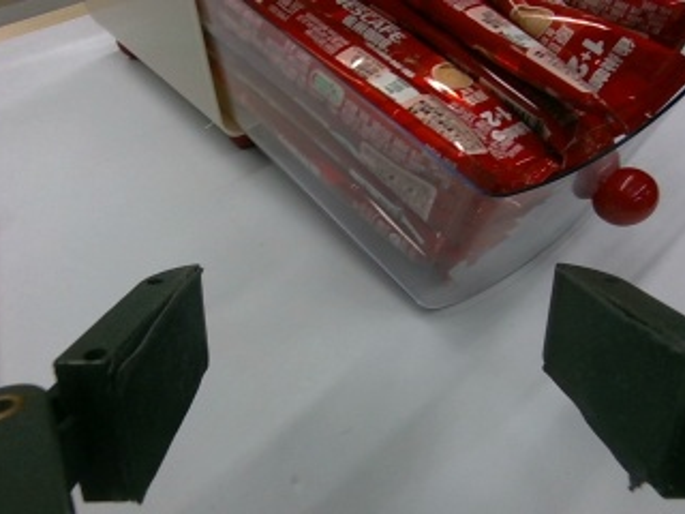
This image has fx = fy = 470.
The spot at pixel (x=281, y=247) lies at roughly 174 mm from the camera.
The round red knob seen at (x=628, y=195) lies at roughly 134 mm from the camera.
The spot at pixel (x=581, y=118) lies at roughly 141 mm from the camera.
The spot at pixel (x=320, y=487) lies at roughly 120 mm from the camera.
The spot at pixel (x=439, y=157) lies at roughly 108 mm from the camera.
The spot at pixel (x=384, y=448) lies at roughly 125 mm from the camera.
